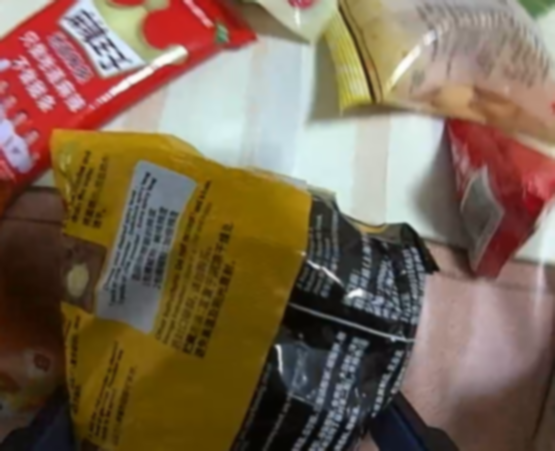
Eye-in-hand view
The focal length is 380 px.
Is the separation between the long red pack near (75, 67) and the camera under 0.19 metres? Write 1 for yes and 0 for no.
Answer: 1
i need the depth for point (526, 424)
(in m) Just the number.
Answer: 0.123
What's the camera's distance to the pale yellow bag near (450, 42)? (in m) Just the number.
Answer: 0.113
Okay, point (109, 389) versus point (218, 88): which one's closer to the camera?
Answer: point (109, 389)
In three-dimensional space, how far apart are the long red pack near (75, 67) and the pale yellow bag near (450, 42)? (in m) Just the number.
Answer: 0.124
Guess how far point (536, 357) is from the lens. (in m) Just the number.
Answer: 0.124
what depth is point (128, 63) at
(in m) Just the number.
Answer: 0.103
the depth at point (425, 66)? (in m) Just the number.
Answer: 0.112
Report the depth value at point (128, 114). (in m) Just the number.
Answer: 0.105
